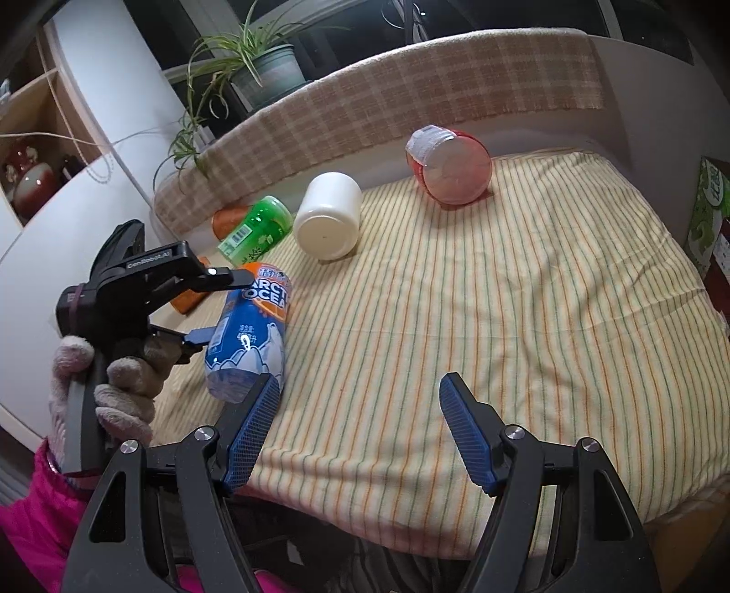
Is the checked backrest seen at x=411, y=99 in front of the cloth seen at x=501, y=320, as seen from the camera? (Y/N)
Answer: N.
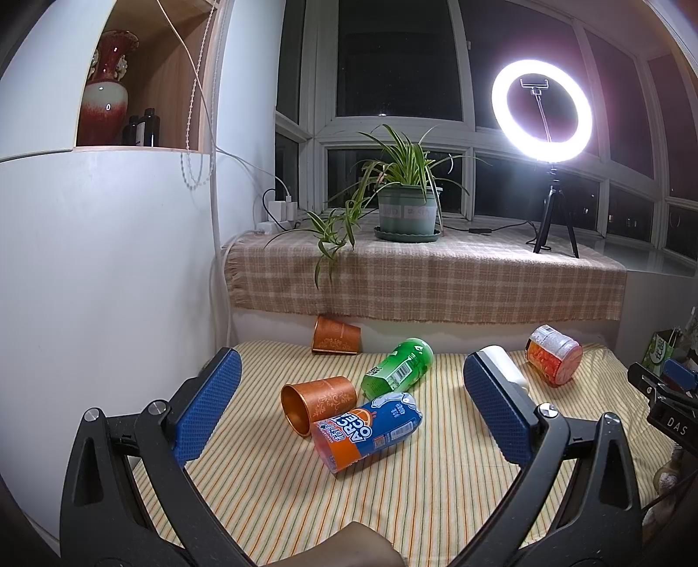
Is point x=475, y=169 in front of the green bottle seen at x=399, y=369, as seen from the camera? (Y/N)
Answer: N.
